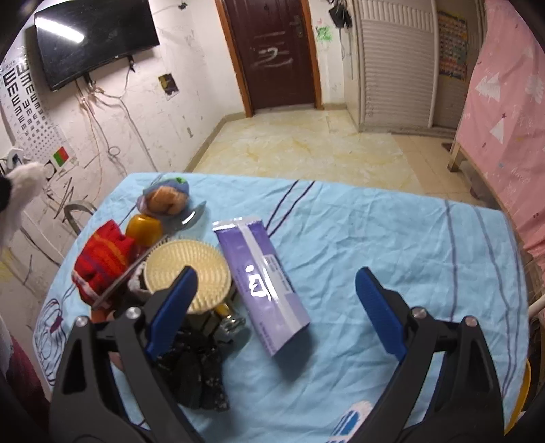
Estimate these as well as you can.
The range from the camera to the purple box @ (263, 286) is 0.120 metres.
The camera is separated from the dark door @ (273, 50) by 1.727 metres.
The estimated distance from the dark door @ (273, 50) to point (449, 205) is 2.345 metres.
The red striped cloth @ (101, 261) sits 0.122 metres from the camera.
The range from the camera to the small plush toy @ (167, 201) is 0.193 metres.
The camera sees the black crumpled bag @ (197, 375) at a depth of 0.083 metres.
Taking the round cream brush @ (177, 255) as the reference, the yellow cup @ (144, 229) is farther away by 0.026 metres.
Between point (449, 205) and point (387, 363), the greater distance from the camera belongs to point (449, 205).
